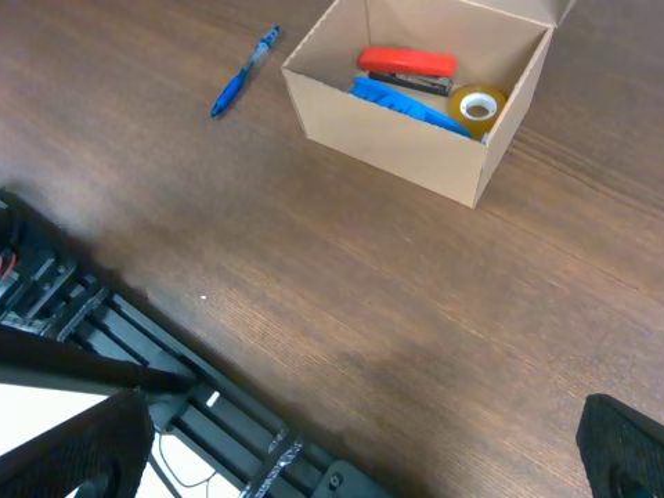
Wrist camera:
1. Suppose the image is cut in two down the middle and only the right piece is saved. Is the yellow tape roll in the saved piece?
Yes
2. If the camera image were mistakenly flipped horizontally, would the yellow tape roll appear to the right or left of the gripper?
Left
